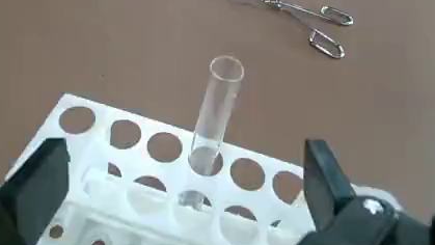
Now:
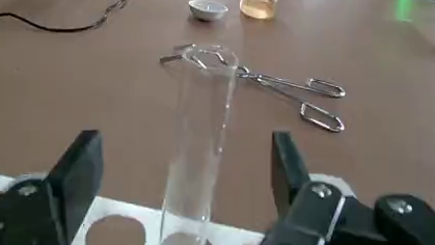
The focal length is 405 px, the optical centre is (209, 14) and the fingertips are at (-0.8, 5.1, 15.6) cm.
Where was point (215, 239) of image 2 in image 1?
[224, 152]
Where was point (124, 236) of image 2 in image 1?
[169, 146]
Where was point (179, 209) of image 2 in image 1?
[204, 134]
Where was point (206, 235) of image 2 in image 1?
[219, 149]
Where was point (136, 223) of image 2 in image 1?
[176, 139]
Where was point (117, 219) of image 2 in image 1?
[165, 135]
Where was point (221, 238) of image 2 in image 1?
[228, 151]
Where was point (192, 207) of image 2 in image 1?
[212, 133]
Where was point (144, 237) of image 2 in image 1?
[181, 148]
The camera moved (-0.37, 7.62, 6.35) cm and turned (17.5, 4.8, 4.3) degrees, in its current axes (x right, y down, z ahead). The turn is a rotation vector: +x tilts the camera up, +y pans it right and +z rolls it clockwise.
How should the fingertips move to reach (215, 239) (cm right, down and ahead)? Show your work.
Match in image 1: (224, 152)
Lens distortion: small
Corrected for the turn = (224, 152) rotated by (-17.5, -4.8, -4.3) degrees = (207, 311)
Disparity in y = 311 - 239 = 72 px
Pixels from centre = 311 - 14 = 297 px
Depth = (focal length * move down - pixels from centre * move ahead) / disparity = (405 * 7.62 - 297 * 6.35) / 72 = (3086.1 - 1885.95) / 72 = 1200.15 / 72 = 16.7 cm
Right of the camera = (x - centre x) * depth / focal length = (215 - 209) * 16.7 / 405 = 0.2 cm
Down from the camera = (y - centre y) * depth / focal length = (239 - 14) * 16.7 / 405 = 9.3 cm
From the fingertips = (right, down, depth) - fingertips = (0.2, 9.3, 16.7) - (-0.8, 5.1, 15.6) = (1.0, 4.2, 1.1) cm
Between the fingers? no
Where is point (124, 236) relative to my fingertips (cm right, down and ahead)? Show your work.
Match in image 1: (169, 146)
Lens distortion: small
Corrected for the turn = (169, 146) rotated by (-17.5, -4.8, -4.3) degrees = (141, 311)
Disparity in y = 311 - 236 = 75 px
Pixels from centre = 311 - 14 = 297 px
Depth = (focal length * move down - pixels from centre * move ahead) / disparity = (405 * 7.62 - 297 * 6.35) / 75 = (3086.1 - 1885.95) / 75 = 1200.15 / 75 = 16.0 cm
Right of the camera = (x - centre x) * depth / focal length = (124 - 209) * 16.0 / 405 = -3.4 cm
Down from the camera = (y - centre y) * depth / focal length = (236 - 14) * 16.0 / 405 = 8.8 cm
From the fingertips = (right, down, depth) - fingertips = (-3.4, 8.8, 16.0) - (-0.8, 5.1, 15.6) = (-2.6, 3.7, 0.4) cm
Between the fingers? no
